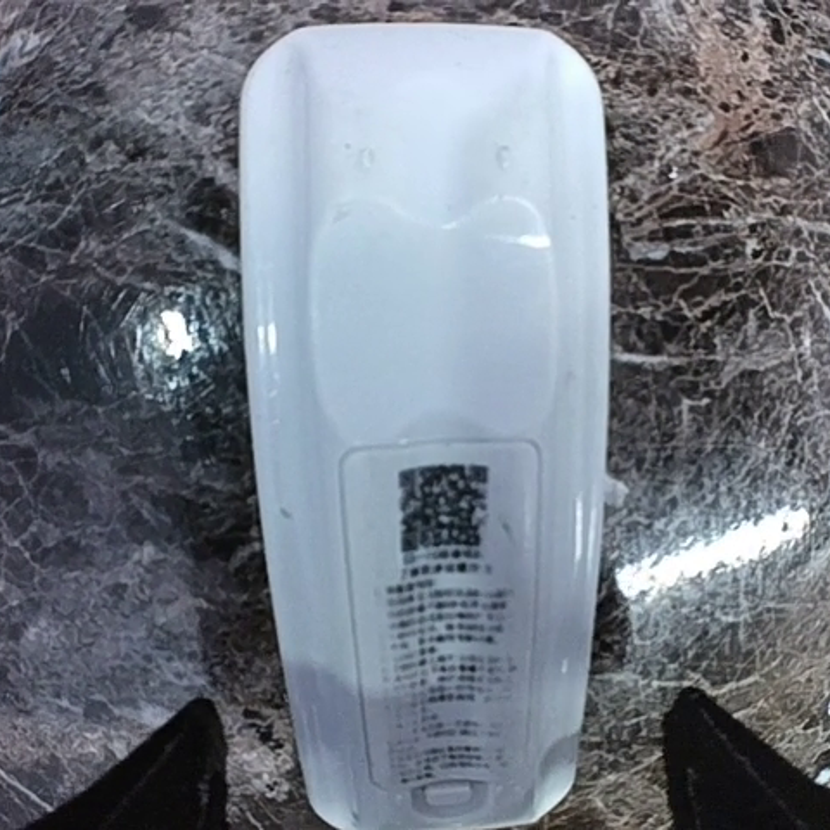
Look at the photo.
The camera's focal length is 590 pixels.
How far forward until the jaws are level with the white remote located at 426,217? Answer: 0.9 cm.
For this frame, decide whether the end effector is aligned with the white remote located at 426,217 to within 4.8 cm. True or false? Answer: False.
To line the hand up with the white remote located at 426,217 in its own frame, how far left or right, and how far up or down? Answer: Left by 0.3 cm, up by 8.1 cm.
